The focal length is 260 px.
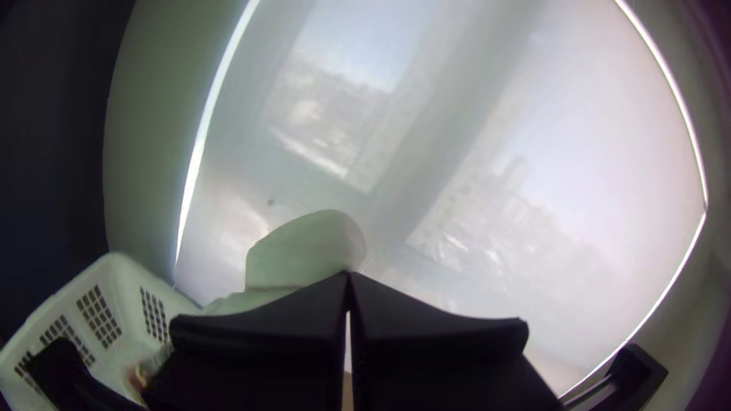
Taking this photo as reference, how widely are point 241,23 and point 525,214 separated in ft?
2.711

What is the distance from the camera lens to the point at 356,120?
0.525 metres

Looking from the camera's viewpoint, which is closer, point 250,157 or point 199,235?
point 250,157

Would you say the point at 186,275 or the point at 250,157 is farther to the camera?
the point at 186,275

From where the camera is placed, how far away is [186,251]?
72.8 cm

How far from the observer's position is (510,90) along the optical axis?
1.478 ft

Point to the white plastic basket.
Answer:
(124,286)

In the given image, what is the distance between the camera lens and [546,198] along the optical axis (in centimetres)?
51.1

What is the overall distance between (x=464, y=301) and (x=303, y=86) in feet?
2.226

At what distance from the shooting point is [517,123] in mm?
471

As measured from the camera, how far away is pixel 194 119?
22.54 inches

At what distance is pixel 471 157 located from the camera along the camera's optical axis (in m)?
0.517

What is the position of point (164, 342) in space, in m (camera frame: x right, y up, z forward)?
(-0.473, -0.344, 0.496)

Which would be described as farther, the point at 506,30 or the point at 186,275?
the point at 186,275

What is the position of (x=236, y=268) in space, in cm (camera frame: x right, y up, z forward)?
(-32.3, -16.8, 70.7)

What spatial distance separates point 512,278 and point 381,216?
1.348 ft

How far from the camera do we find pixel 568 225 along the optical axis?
20.45 inches

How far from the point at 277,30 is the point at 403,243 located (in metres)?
0.577
